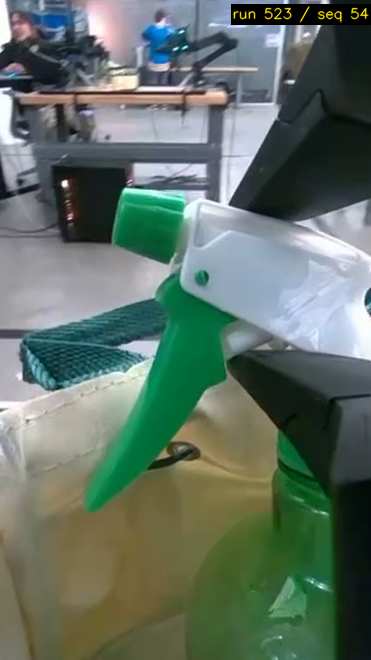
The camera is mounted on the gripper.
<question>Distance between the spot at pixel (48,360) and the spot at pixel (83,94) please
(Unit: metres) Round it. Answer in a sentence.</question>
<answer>The spot at pixel (48,360) and the spot at pixel (83,94) sit about 2.8 m from each other.</answer>
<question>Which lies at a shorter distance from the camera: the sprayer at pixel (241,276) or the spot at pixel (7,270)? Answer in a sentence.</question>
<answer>For the sprayer at pixel (241,276) versus the spot at pixel (7,270), closer to the camera is the sprayer at pixel (241,276).</answer>
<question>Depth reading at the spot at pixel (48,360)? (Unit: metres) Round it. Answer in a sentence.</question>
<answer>In this image, the depth of the spot at pixel (48,360) is roughly 0.1 m.</answer>
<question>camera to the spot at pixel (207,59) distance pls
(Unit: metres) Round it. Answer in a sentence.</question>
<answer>In this image, the depth of the spot at pixel (207,59) is roughly 2.7 m.</answer>
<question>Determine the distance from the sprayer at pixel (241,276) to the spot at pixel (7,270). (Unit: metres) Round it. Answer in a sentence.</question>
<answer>Between the sprayer at pixel (241,276) and the spot at pixel (7,270), the distance is 2.5 m.</answer>
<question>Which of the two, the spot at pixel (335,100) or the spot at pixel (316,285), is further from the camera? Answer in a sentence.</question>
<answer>When the spot at pixel (335,100) and the spot at pixel (316,285) are compared by camera distance, the farther is the spot at pixel (316,285).</answer>
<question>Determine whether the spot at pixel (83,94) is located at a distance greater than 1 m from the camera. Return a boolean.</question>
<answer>True</answer>
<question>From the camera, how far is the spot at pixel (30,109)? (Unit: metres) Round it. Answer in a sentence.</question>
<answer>In this image, the depth of the spot at pixel (30,109) is roughly 2.6 m.</answer>
